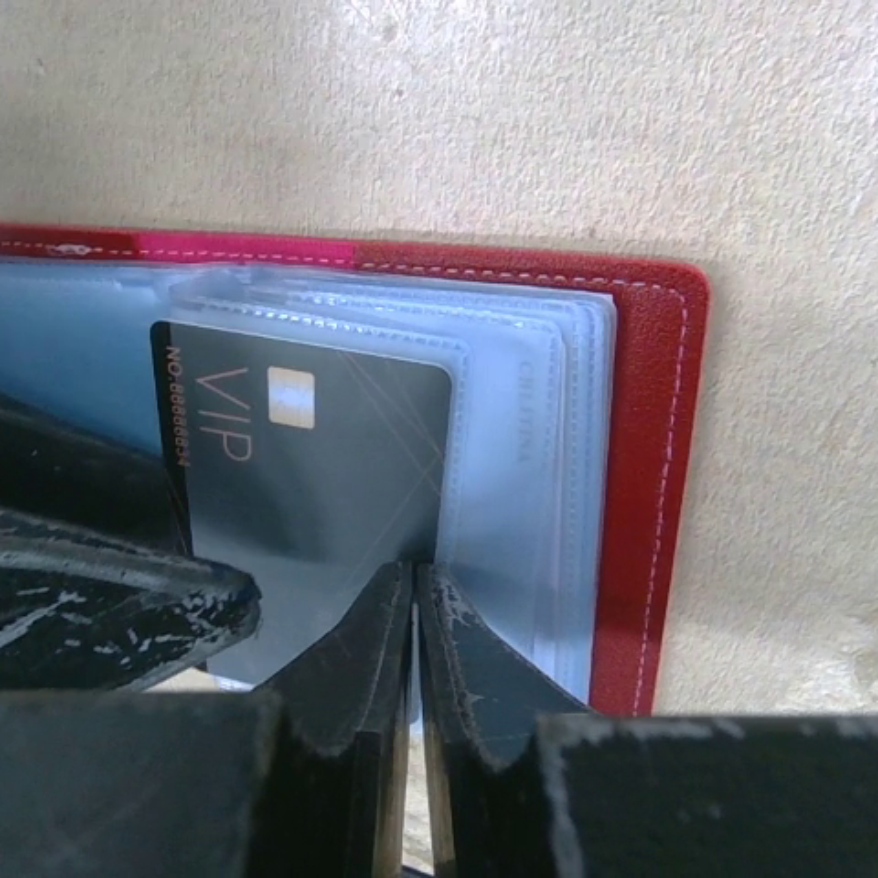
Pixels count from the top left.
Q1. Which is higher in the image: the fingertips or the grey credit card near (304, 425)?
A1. the grey credit card near (304, 425)

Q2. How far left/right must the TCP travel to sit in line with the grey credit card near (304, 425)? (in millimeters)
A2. left 20 mm

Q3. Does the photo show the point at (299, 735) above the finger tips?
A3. no

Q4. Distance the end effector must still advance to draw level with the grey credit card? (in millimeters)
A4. around 18 mm

